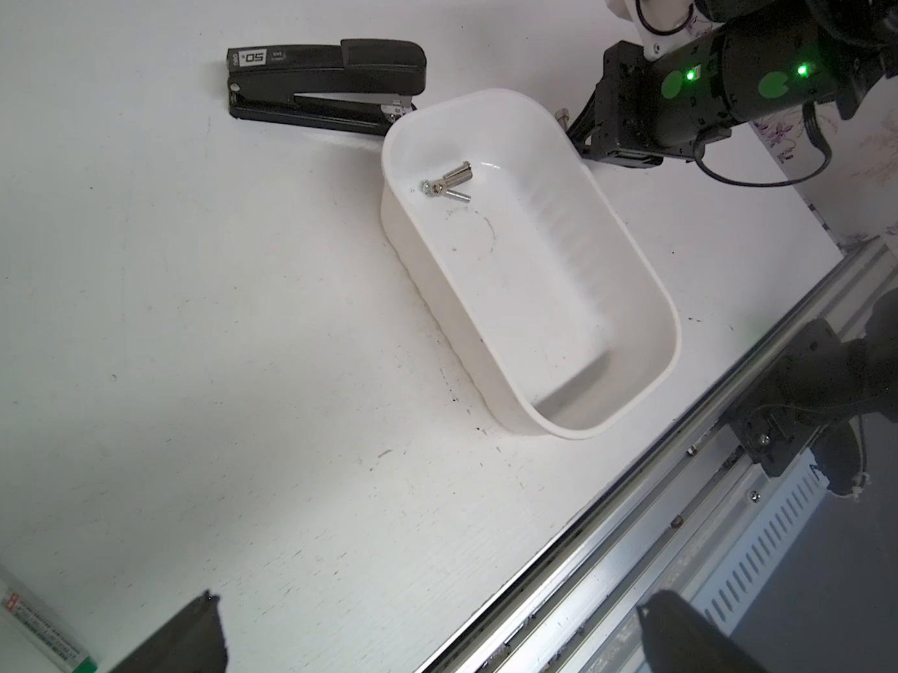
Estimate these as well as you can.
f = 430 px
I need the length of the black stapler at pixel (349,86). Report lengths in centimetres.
Around 14.5 cm

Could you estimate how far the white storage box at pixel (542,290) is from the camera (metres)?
Around 0.377 m

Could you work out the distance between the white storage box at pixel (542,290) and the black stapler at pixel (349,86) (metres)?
Around 0.215 m

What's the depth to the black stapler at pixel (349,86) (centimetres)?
Around 33.1 cm

